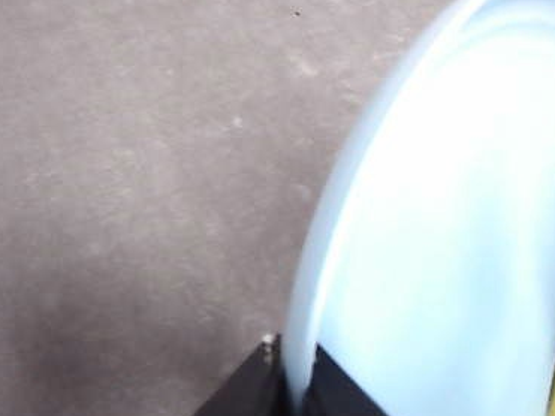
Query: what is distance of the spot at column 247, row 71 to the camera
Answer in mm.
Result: 485 millimetres
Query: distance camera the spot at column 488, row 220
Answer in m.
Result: 0.17 metres
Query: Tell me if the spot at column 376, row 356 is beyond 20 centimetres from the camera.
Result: no
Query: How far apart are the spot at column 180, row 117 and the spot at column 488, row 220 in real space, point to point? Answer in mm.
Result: 305 millimetres
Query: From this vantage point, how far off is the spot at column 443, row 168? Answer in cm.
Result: 16 centimetres
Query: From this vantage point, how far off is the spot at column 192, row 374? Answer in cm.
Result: 34 centimetres
